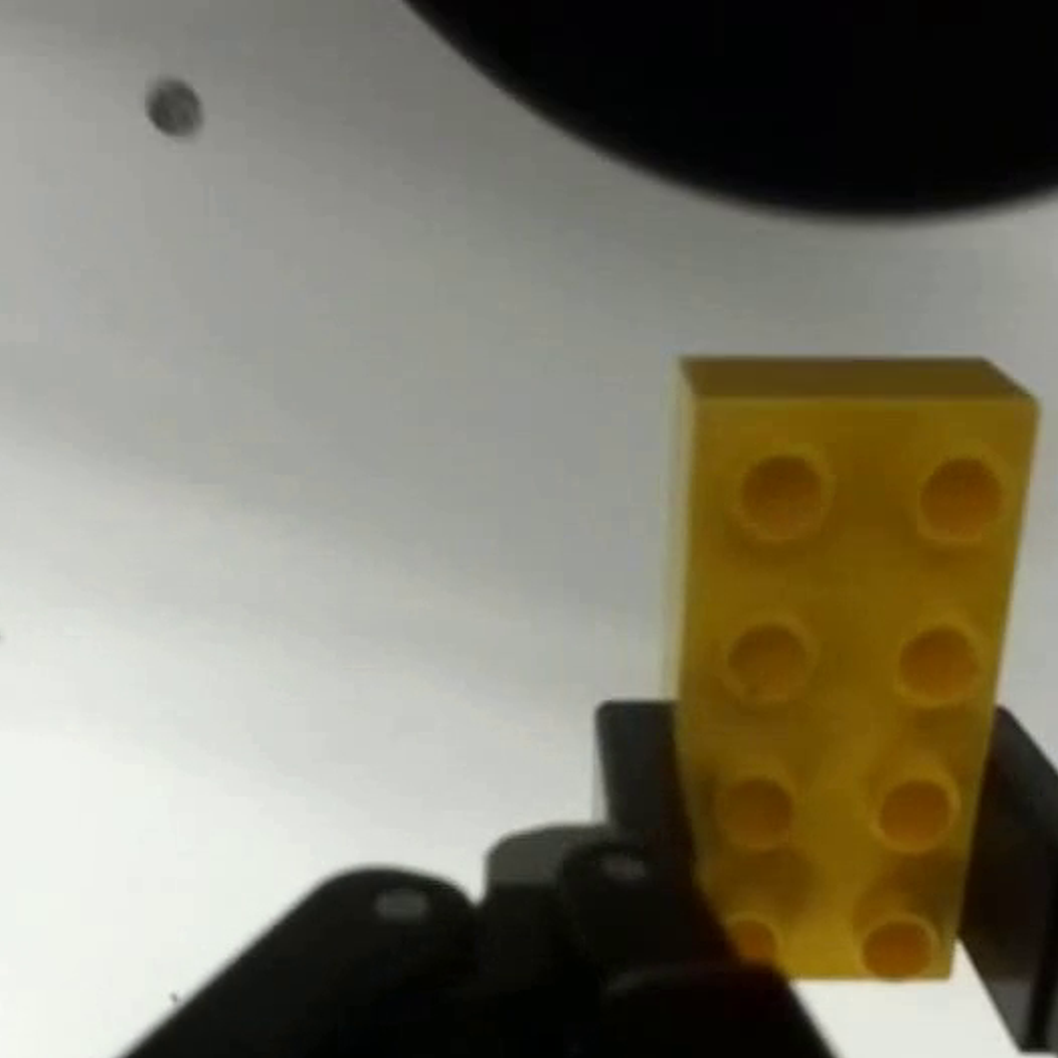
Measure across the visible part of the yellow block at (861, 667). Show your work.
Real size ≈ 3.0 cm
Edges: (679, 663), (996, 671)
Size in the image = √((996 − 679)² + (671 − 663)²) = 317 px
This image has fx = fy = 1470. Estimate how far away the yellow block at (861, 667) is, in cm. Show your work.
Distance from the camera = focal length × real size ÷ size in the image = 1470 × 3.0 ÷ 317 = 13.9 cm
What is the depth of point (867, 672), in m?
0.142
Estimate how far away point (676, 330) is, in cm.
26.1
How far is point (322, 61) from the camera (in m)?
0.231
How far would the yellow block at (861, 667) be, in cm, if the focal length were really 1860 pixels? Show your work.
Distance from the camera = focal length × real size ÷ size in the image = 1860 × 3.0 ÷ 317 = 17.6 cm
